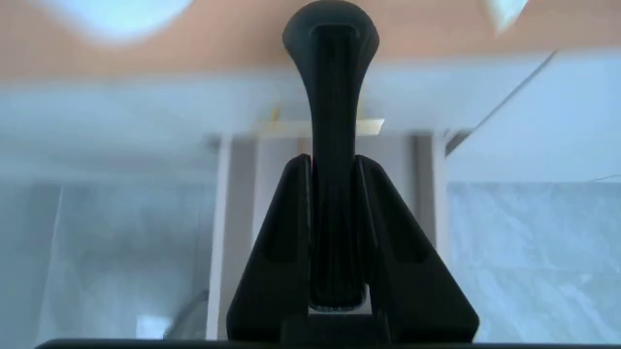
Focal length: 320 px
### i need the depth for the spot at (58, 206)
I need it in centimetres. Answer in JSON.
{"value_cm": 108.5}

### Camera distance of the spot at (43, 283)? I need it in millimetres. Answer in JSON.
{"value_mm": 1064}

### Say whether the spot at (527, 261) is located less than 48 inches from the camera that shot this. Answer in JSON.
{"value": true}

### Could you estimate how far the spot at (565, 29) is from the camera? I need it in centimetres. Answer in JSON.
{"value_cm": 20.8}

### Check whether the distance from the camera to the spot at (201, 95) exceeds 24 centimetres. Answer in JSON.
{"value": true}

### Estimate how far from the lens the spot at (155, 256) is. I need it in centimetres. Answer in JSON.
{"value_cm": 104.8}

